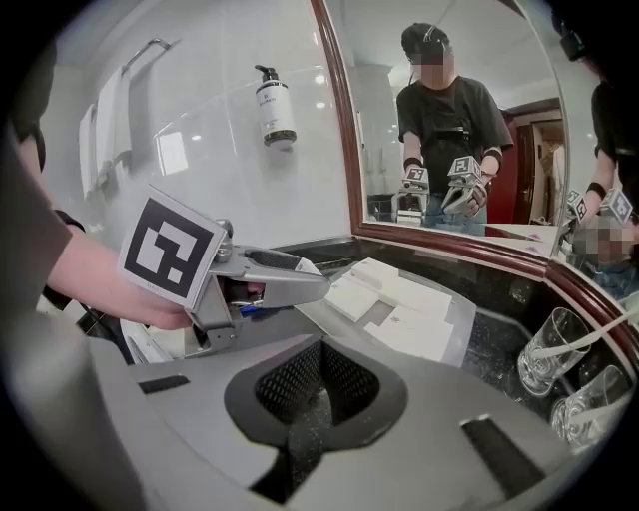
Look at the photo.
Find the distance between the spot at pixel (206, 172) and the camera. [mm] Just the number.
281
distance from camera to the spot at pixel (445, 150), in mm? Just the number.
161
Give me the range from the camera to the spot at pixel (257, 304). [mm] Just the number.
125
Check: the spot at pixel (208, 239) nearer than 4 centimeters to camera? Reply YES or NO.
NO.
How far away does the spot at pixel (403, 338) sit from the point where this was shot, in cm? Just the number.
15.7
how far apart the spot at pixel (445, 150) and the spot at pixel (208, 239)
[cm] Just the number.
31.5
